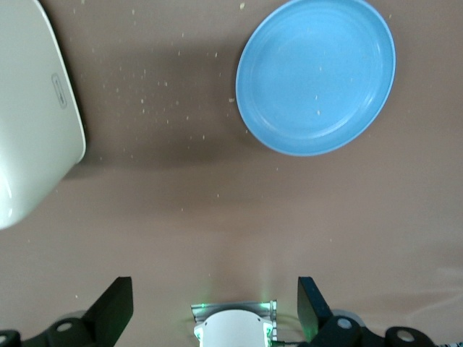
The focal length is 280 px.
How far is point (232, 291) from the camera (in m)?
0.615
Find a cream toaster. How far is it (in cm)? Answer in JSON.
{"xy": [29, 122], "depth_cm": 27.1}
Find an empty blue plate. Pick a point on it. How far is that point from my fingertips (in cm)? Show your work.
Where the fingertips would meet: pixel (216, 282), depth ≈ 16.4 cm
Empty blue plate: pixel (318, 76), depth ≈ 36.2 cm
Forward = object depth - fingertip depth = 36.2 - 16.4 = 19.8 cm
Right of the fingertips ≈ 12.0 cm
Down from the fingertips ≈ -19.3 cm
Total distance = √(forward² + right² + down²) = √(19.8² + 12.0² + (-19.3)²) = 30.1 cm
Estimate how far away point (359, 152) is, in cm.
43.3
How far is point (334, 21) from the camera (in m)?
0.326
